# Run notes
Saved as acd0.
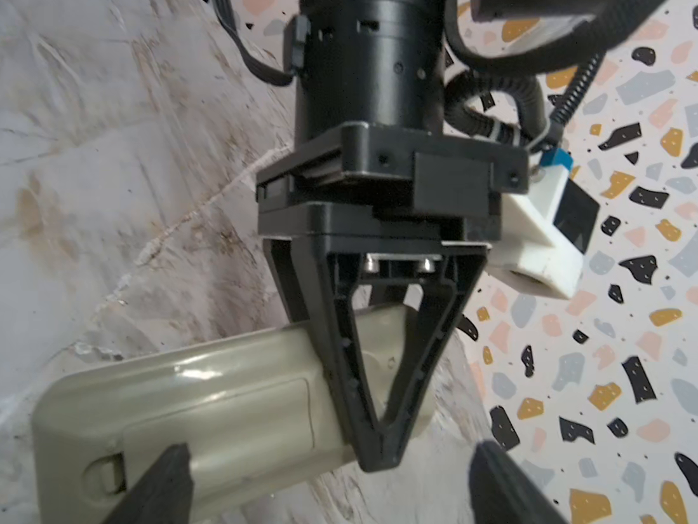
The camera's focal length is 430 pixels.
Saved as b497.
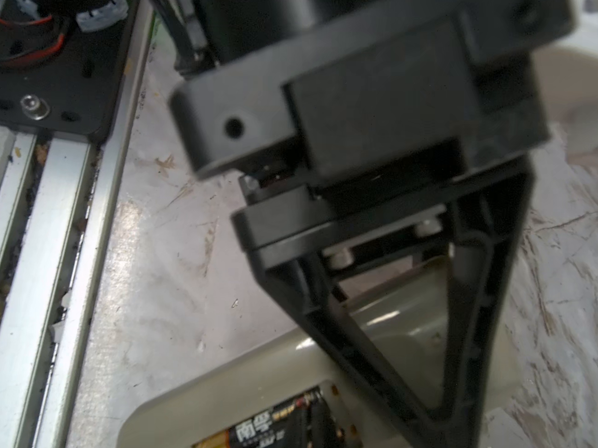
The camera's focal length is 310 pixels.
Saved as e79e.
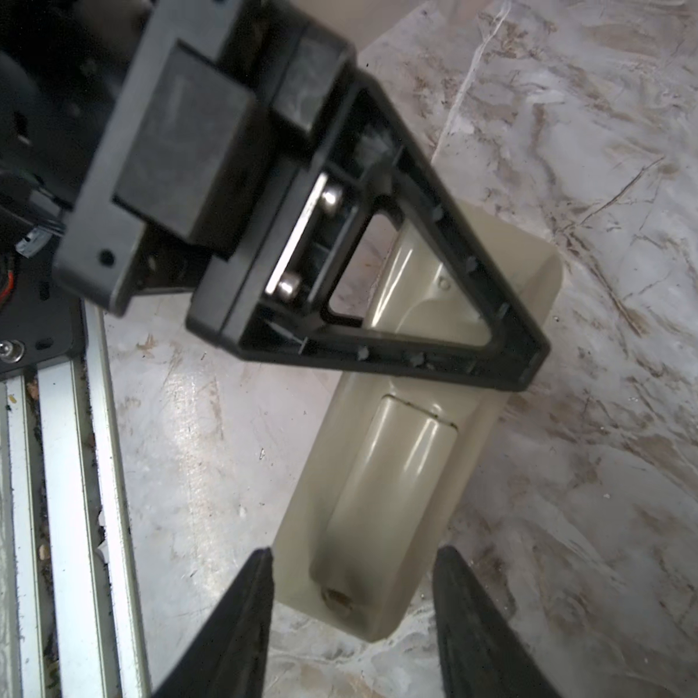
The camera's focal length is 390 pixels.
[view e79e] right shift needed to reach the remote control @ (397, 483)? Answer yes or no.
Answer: yes
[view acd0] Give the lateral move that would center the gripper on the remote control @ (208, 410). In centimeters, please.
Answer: 3.6 left
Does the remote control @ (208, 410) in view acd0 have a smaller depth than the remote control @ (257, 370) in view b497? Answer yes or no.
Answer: no
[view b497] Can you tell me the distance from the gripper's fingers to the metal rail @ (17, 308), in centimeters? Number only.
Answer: 18.1
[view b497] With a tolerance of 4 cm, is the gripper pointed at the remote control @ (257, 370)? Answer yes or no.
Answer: yes
